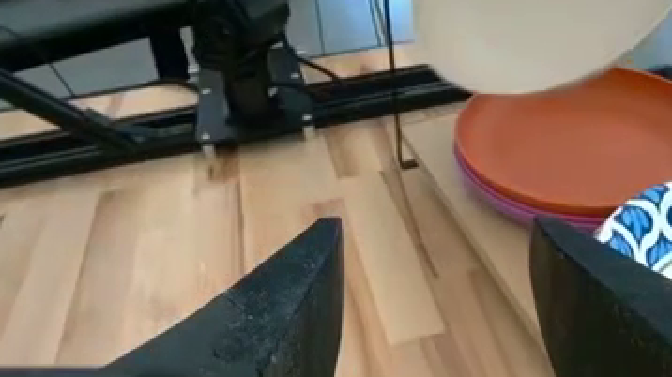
What's the forward offset of the orange plate near (597, 143) from the fingertips along the tool axis? Answer: Approx. 35.7 cm.
My fingers vs the orange plate near (597, 143): how far apart, left to right? Answer: Right by 15.6 cm.
